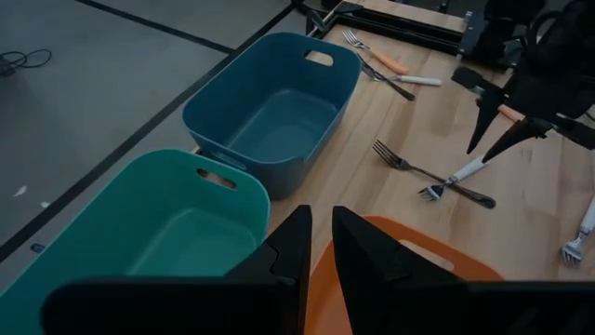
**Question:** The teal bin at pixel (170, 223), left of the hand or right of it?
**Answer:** left

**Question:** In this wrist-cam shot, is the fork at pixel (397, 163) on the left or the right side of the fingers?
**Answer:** right

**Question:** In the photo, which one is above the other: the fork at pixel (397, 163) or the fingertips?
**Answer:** the fork at pixel (397, 163)

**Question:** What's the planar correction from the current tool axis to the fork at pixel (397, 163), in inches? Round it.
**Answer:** 6 to the right, then 4 down

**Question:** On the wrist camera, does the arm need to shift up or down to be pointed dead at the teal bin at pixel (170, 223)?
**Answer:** down

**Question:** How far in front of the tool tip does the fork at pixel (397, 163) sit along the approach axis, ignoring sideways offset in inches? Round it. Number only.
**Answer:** 15

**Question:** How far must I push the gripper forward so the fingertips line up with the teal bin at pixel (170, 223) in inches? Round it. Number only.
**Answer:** 11

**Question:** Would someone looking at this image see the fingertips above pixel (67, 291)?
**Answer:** yes

